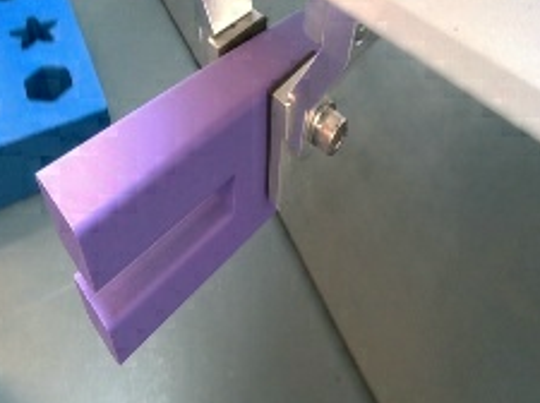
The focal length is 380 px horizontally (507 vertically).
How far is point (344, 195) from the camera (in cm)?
30.0
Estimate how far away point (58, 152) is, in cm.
33.0
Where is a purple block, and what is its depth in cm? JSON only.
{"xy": [147, 207], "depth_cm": 10.3}
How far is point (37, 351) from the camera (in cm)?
27.6
